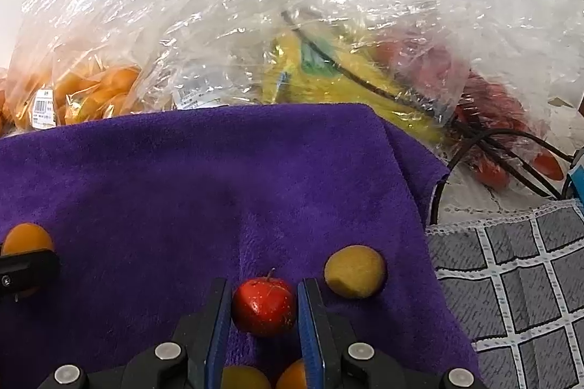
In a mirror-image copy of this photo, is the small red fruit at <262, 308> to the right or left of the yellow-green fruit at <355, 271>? right
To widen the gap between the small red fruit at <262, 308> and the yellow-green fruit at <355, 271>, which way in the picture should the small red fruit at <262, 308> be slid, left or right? left
